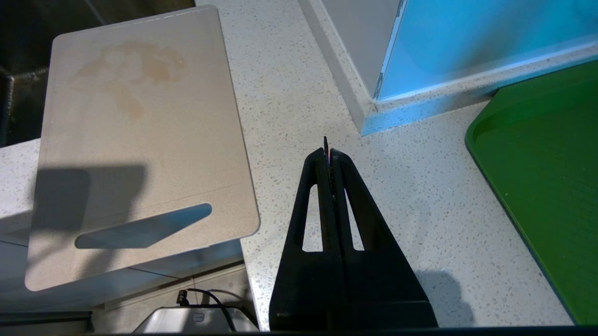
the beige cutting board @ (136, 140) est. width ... 25.9 cm.
